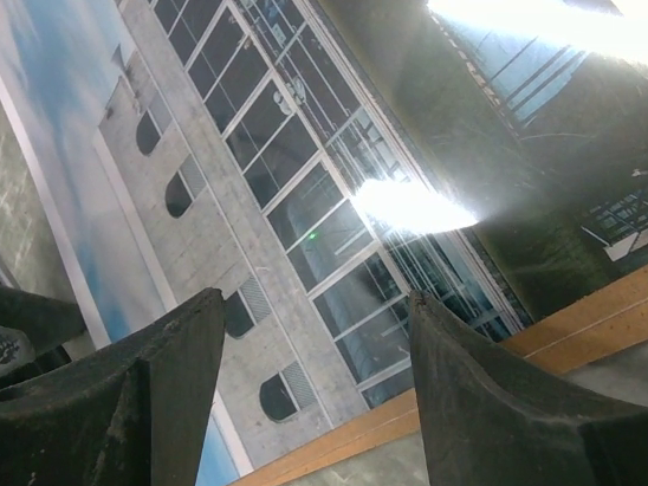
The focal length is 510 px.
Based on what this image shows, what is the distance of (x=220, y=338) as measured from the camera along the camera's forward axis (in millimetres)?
143

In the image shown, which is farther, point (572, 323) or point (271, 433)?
point (271, 433)

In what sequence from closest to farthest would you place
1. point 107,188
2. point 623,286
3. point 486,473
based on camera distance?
1. point 486,473
2. point 623,286
3. point 107,188

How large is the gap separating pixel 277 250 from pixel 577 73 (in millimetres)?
112

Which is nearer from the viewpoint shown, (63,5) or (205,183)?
(205,183)

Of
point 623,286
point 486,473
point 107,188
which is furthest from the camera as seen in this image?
point 107,188

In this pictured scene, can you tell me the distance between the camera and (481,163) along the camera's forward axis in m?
0.13

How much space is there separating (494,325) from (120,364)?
0.10m

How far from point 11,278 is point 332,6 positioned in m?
0.36

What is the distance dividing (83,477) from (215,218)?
147 millimetres

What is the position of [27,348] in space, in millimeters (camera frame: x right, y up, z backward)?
(-119, -42, -207)

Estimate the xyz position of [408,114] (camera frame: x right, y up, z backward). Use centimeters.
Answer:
(2.4, 3.6, -14.4)

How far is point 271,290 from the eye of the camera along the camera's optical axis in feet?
0.64

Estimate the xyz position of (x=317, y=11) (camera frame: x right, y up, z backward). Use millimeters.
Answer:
(-2, 73, -159)

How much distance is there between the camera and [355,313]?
168 mm

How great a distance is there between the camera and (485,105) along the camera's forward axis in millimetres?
130

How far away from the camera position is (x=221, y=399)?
0.23 m

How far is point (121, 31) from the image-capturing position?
0.770ft

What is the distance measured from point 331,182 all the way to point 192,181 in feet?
0.25

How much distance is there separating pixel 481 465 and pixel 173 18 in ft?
0.66

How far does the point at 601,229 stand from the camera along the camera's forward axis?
0.384ft

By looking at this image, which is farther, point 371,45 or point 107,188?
point 107,188

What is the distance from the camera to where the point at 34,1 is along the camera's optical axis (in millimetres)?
293
